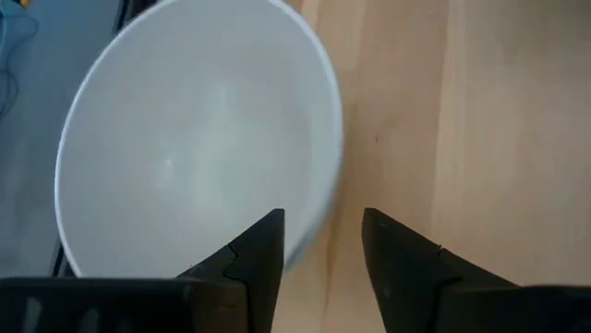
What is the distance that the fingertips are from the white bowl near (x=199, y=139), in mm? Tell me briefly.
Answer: About 104 mm straight-line.
